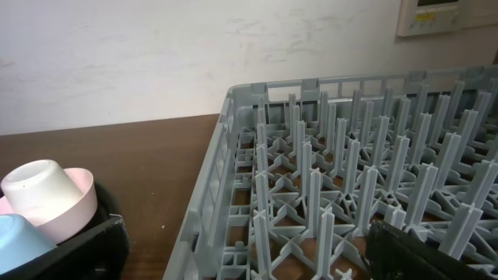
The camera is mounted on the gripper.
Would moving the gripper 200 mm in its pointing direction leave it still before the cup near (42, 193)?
nope
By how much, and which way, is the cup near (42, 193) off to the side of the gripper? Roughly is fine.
left by 244 mm
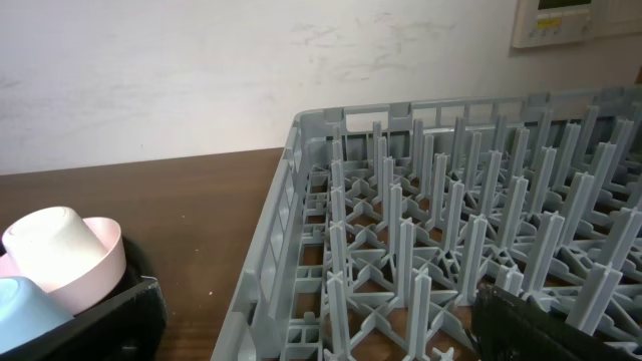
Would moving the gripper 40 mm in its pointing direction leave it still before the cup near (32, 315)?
yep
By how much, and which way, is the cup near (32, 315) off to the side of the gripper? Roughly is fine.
left by 211 mm
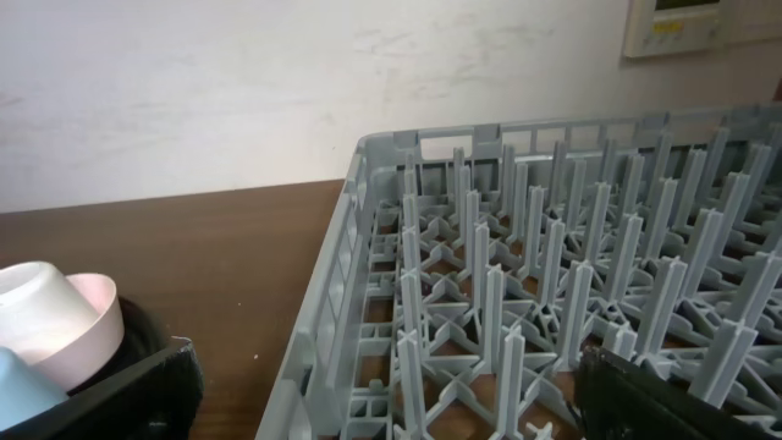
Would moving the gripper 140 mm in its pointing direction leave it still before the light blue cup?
nope
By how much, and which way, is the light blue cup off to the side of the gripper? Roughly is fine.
left by 210 mm
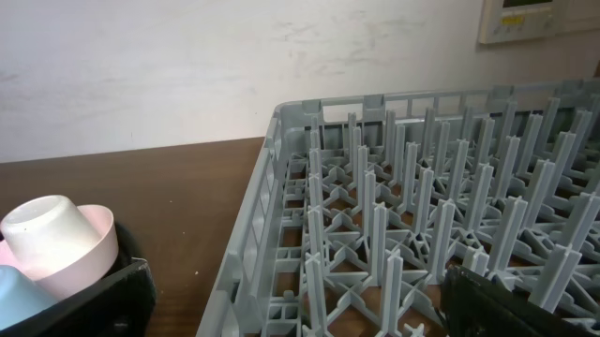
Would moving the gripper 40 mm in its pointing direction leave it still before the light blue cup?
yep
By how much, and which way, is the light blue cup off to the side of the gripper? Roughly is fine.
left by 210 mm
